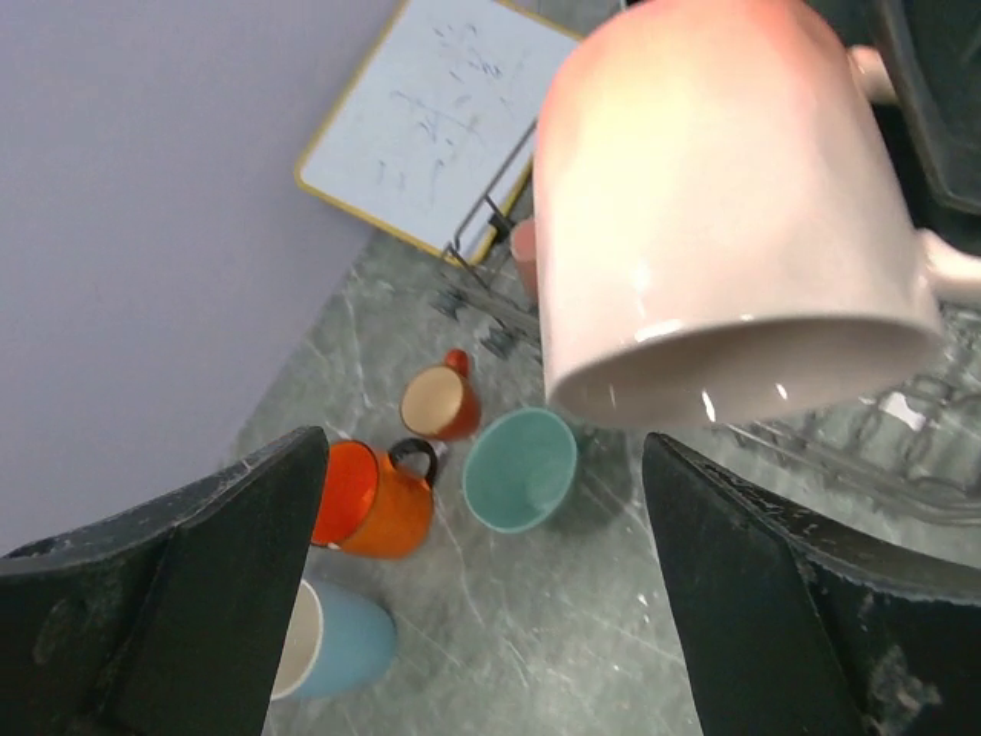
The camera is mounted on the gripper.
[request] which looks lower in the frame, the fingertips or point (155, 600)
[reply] In the frame, point (155, 600) appears lower than the fingertips.
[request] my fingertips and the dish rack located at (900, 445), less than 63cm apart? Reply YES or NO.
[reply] YES
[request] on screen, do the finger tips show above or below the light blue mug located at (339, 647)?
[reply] In the shot, the finger tips are above the light blue mug located at (339, 647).
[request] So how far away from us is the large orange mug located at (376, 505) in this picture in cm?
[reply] It's about 45.8cm away.
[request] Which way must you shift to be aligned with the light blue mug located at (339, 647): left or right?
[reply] Left, I think.
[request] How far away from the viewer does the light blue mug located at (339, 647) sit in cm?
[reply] Estimated at 42.4cm.
